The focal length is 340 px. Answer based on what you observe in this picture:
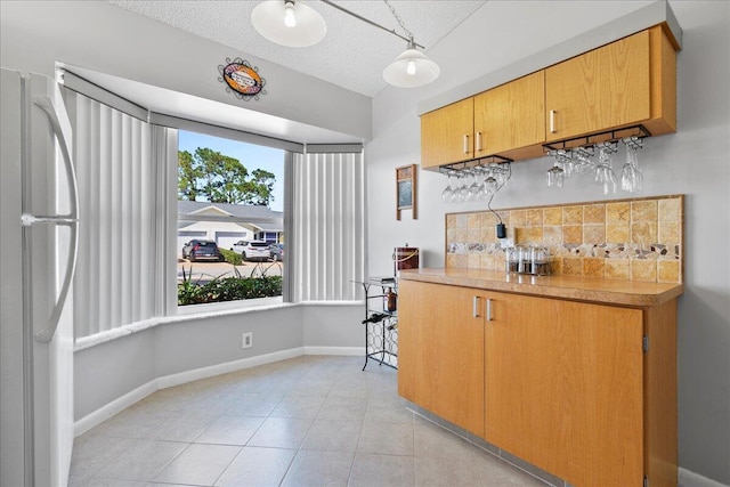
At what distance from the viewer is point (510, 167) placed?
238 cm

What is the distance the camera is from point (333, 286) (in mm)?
3758

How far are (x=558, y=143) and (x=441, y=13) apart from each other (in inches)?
58.5

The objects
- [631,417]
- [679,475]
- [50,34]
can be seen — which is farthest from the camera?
[50,34]

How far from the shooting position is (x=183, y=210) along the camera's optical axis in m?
3.07

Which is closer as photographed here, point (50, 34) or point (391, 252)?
point (50, 34)

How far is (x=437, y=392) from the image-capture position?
7.00 feet

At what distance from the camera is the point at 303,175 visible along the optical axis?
3736 mm

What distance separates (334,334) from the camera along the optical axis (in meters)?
3.70

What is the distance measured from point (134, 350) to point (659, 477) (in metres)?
3.25

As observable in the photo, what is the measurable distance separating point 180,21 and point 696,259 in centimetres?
343

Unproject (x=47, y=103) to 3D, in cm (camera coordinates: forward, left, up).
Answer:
(120, 111, 49)

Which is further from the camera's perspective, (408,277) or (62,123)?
(408,277)

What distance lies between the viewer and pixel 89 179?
2.33 m

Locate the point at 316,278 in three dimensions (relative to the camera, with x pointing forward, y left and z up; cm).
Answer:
(375, 53, -39)

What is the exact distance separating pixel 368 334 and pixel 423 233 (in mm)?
1279

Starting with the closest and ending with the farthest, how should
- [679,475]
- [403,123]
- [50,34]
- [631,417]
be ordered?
1. [631,417]
2. [679,475]
3. [50,34]
4. [403,123]

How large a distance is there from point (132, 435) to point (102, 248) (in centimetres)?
127

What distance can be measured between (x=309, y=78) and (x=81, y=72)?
1.72 metres

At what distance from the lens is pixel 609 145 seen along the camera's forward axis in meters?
1.81

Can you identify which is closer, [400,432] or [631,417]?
[631,417]

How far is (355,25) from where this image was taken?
2695 mm

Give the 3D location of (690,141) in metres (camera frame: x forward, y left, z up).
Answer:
(1.66, -1.58, 0.49)
